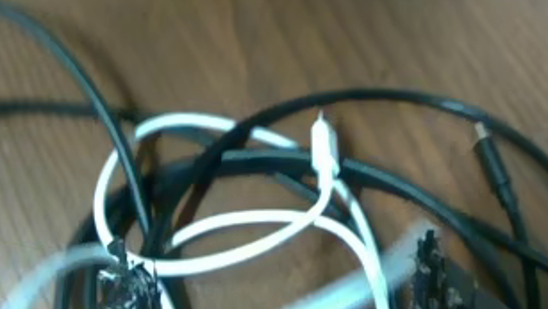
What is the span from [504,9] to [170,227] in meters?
0.169

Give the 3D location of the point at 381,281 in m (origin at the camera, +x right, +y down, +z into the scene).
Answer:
(0.034, 0.040, 0.189)

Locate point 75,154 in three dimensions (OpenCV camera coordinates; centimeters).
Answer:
(-6.6, 0.0, 19.4)

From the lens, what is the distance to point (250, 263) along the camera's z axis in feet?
0.628

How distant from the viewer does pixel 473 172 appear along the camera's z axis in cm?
21.7

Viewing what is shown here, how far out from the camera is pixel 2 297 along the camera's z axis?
6.90 inches

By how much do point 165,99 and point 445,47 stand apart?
0.115m

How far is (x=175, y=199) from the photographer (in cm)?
19.0

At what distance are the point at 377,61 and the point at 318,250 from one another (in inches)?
3.12

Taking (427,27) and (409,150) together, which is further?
(427,27)

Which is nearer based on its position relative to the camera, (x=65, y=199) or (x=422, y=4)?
(x=65, y=199)

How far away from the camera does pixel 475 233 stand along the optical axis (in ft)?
0.664

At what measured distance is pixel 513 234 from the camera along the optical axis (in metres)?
0.210

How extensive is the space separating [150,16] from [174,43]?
0.048 feet

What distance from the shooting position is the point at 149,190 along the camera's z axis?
19.2 cm

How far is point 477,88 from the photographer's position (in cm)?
23.0

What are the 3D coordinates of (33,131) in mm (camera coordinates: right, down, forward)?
(-81, -8, 194)

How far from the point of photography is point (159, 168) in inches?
7.75

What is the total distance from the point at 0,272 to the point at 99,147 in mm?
48

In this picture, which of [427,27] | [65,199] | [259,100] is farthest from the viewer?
[427,27]

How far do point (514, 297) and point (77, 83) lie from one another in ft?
0.548

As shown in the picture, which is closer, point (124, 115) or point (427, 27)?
point (124, 115)

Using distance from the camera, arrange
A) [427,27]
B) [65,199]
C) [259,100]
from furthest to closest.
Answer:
[427,27] > [259,100] > [65,199]
